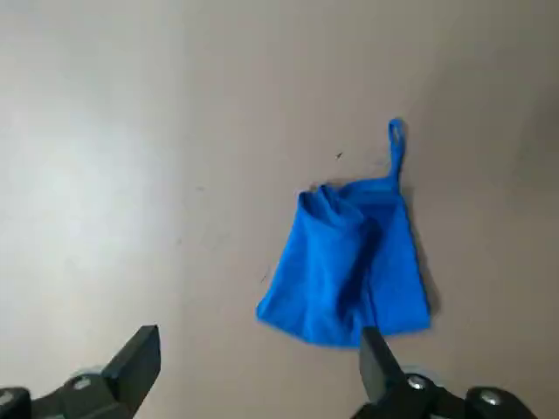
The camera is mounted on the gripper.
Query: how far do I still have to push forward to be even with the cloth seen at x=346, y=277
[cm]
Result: 15.4 cm
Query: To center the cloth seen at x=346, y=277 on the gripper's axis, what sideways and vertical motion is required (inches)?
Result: right by 2.7 in, down by 1.0 in
